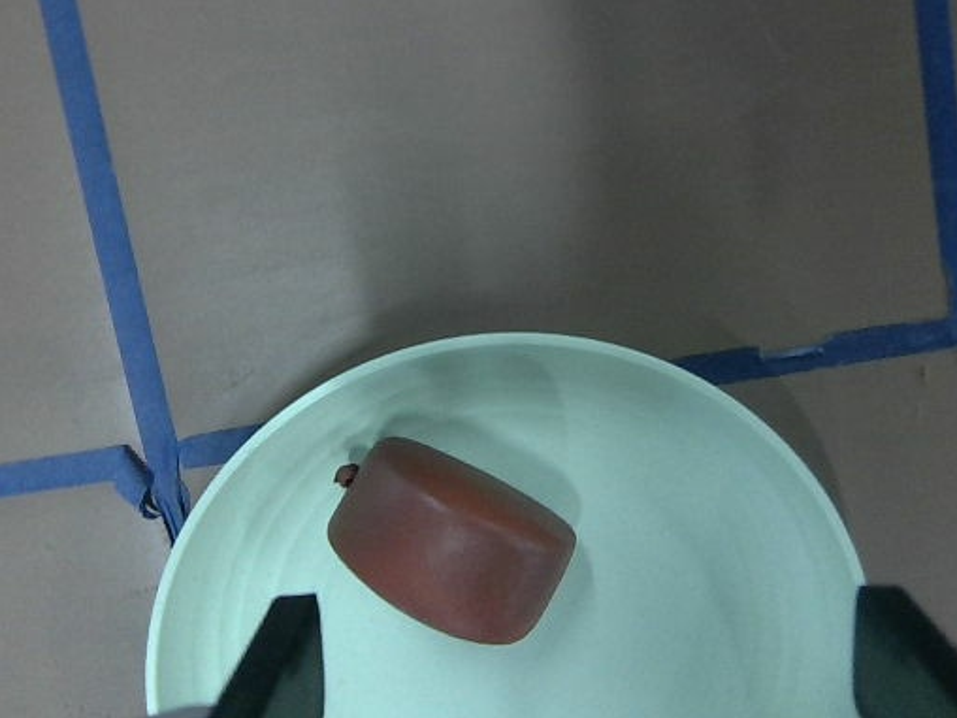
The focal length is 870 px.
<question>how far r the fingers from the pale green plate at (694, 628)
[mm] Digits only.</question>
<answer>113</answer>
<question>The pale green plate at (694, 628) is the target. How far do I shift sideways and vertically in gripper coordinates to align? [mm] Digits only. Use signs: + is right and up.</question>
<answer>[40, -50]</answer>
